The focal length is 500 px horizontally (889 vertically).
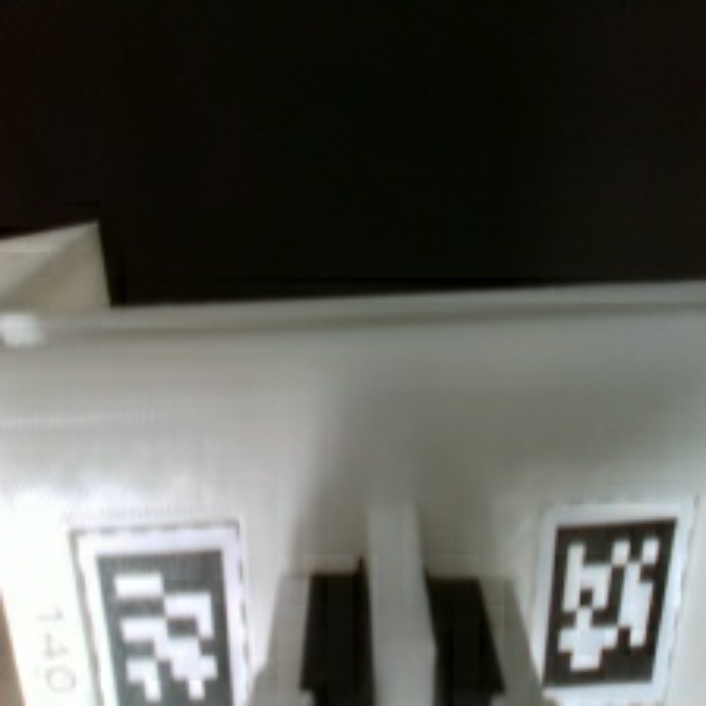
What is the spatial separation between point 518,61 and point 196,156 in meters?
0.08

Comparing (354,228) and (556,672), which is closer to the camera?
(556,672)

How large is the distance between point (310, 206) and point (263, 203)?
1.2 centimetres

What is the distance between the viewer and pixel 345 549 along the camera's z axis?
7.9 centimetres

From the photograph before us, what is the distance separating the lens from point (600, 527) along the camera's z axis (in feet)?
0.26

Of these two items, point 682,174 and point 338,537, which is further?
point 682,174

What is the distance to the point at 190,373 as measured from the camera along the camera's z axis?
0.07 metres

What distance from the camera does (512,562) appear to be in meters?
0.08

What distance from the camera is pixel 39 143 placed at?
0.12 metres

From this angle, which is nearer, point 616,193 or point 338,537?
point 338,537

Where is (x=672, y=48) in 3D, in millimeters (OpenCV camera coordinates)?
(84, -45, 133)

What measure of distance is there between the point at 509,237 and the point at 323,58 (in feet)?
0.19

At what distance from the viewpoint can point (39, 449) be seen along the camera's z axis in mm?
74

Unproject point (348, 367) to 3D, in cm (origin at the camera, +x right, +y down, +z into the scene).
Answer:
(-0.1, 0.2, 7.3)

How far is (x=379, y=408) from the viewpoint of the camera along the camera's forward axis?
7.5cm

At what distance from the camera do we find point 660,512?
0.08 metres

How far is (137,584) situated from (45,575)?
1.4 centimetres

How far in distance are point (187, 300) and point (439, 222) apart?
0.225 ft

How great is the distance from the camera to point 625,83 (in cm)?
13.3

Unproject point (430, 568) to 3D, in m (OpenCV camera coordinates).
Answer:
(0.012, 0.020, 0.080)

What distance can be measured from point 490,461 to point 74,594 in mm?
66
